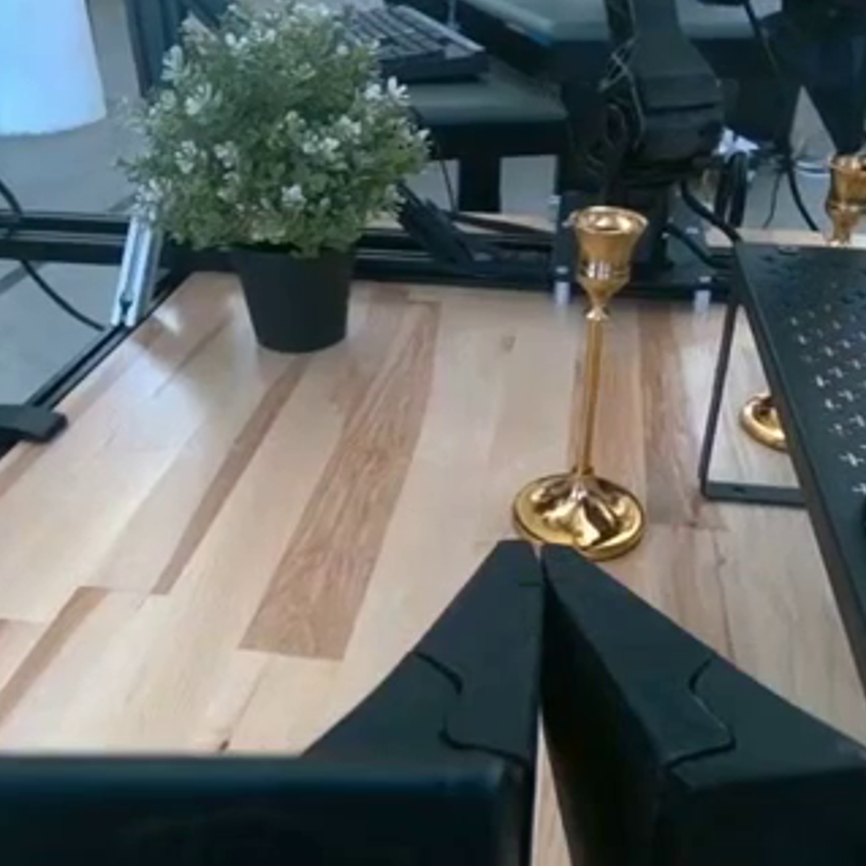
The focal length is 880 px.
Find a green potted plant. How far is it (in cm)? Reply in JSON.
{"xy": [280, 139], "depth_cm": 50.6}
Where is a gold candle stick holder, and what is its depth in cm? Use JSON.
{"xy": [853, 169], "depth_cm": 45.6}
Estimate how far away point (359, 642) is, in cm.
38.9
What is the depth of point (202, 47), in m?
0.52
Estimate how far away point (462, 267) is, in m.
0.72
